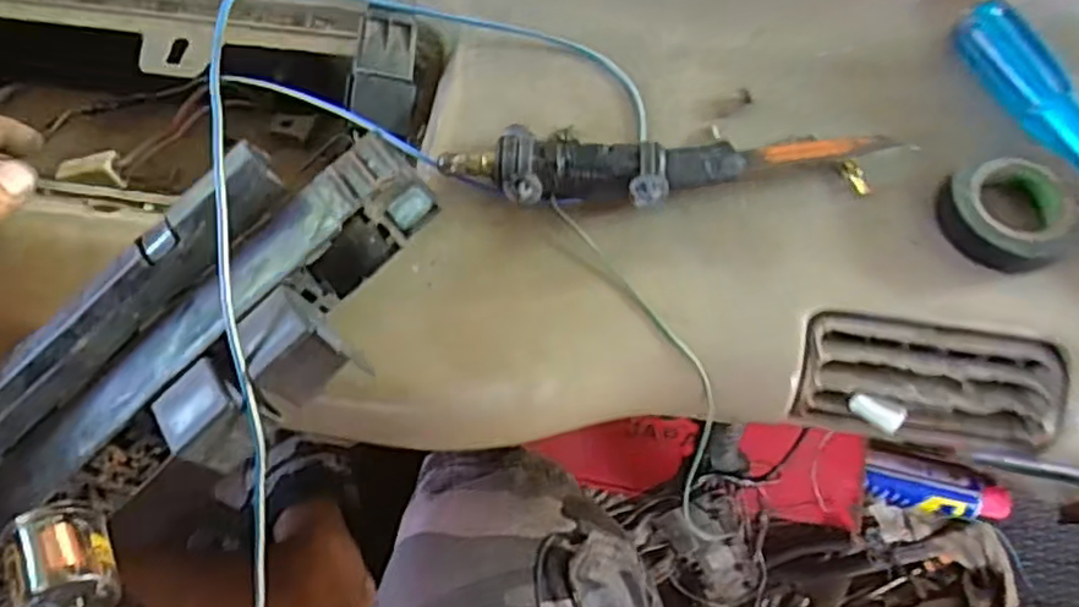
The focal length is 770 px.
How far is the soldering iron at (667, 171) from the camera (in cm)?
32.9
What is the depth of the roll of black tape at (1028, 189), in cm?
31.9
